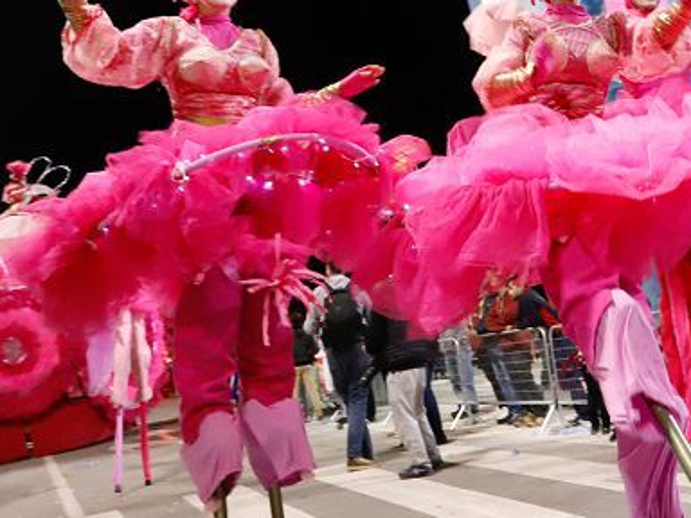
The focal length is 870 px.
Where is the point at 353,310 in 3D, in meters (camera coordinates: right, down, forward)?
(0.13, 0.47, 8.71)

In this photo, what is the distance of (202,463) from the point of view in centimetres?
334

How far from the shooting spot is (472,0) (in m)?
13.7

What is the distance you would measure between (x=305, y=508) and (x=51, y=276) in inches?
163

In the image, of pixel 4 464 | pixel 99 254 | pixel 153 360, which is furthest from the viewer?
pixel 4 464

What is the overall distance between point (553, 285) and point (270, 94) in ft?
5.28

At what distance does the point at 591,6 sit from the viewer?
11.6 metres

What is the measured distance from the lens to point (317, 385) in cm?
1569

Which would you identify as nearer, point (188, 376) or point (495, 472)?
point (188, 376)

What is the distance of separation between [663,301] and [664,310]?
2.1 inches

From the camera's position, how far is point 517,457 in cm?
802

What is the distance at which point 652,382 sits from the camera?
8.44ft

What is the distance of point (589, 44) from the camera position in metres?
3.25

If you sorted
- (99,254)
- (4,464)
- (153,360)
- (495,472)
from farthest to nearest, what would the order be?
1. (4,464)
2. (153,360)
3. (495,472)
4. (99,254)

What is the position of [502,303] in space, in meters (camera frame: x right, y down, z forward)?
(0.71, 0.19, 3.87)

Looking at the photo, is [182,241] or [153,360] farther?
[153,360]

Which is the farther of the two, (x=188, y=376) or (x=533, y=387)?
(x=533, y=387)

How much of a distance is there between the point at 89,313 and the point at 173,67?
3.50 ft

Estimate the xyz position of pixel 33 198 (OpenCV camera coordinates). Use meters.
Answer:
(-1.30, -0.29, 4.14)

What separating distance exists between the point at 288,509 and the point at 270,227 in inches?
157

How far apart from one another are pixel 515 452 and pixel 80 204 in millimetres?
6113

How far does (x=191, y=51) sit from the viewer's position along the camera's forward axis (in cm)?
377

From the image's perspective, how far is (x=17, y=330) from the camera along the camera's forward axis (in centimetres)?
1334
